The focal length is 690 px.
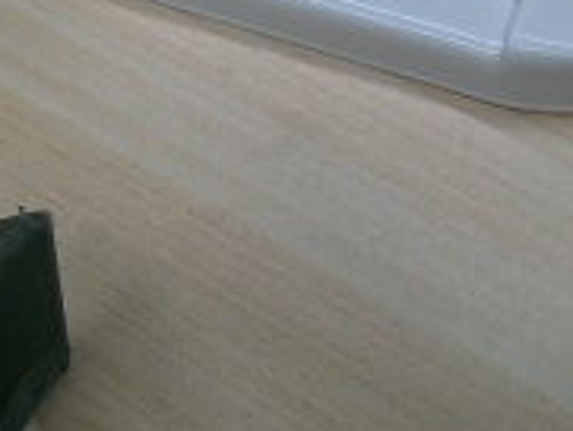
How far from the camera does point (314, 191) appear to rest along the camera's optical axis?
0.355 feet

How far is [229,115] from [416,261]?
39mm

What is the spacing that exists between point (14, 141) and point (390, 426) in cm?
7.5

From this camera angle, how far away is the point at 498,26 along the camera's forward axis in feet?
0.347

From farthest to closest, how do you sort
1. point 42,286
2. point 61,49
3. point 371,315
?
point 61,49 > point 371,315 > point 42,286

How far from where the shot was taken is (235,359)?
98 mm

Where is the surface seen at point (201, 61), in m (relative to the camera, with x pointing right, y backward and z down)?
(-0.015, -0.120, -0.027)

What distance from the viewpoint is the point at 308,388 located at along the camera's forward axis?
9.5 centimetres

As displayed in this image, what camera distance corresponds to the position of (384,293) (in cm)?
10.0

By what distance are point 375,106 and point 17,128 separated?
0.060 m

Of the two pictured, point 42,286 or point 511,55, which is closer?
point 42,286

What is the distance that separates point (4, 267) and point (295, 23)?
0.066 m

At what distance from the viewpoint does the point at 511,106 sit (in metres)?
0.111

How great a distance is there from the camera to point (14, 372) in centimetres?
7.3

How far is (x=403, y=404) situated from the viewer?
9.4 centimetres

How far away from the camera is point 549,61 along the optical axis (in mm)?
103

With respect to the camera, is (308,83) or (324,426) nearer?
(324,426)

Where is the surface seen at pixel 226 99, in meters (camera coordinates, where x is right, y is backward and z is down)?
(-0.010, -0.117, -0.020)

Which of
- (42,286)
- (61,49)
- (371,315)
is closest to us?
(42,286)

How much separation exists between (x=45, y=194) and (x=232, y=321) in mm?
37

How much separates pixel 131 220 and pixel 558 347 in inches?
2.60

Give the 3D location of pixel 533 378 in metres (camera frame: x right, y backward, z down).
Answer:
(0.034, -0.094, 0.023)

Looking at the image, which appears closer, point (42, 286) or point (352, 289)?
point (42, 286)
